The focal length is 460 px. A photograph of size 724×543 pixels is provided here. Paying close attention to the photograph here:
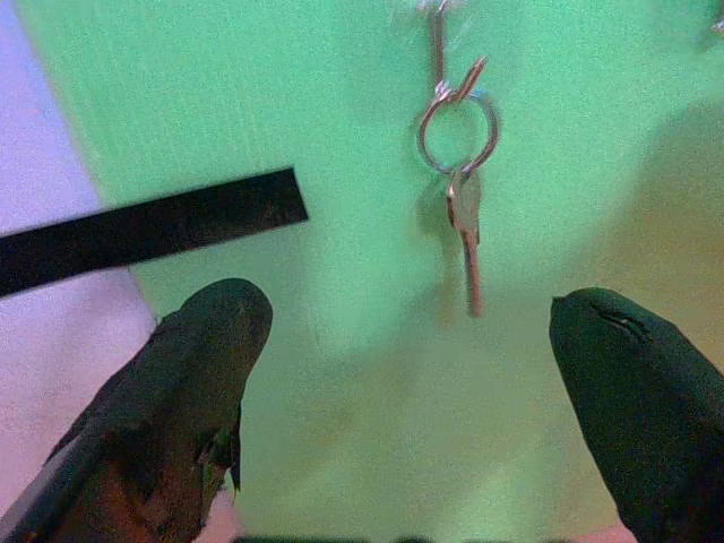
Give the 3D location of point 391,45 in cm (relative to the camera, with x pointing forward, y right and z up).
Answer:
(12.1, 0.7, 5.9)

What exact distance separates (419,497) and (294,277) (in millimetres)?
137

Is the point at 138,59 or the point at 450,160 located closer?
the point at 138,59

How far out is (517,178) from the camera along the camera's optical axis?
15.1cm

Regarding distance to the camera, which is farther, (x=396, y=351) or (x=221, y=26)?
(x=396, y=351)

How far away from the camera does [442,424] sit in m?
0.196

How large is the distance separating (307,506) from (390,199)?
0.140 m

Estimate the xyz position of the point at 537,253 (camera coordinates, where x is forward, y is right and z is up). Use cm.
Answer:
(16.8, 6.3, 0.6)

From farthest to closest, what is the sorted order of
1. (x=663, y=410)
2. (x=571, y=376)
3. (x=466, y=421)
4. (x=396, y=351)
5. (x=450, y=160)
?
(x=466, y=421) → (x=396, y=351) → (x=450, y=160) → (x=571, y=376) → (x=663, y=410)

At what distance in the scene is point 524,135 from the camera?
14.4 centimetres

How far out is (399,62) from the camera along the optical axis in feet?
0.407

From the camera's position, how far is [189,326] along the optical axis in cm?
7.8

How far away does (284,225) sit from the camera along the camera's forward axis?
5.36 inches

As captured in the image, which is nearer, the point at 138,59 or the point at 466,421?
the point at 138,59

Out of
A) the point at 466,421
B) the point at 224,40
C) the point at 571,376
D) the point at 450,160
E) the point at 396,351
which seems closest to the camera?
the point at 571,376

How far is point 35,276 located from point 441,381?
140 millimetres

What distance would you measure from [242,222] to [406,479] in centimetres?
14.3

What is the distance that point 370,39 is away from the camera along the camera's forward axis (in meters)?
0.119

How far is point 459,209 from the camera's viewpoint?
5.61 inches

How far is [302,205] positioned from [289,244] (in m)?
0.013

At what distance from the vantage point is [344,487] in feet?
0.651

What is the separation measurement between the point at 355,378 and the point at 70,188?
0.355ft

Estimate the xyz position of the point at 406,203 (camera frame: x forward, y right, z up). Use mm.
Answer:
(143, 13, 21)
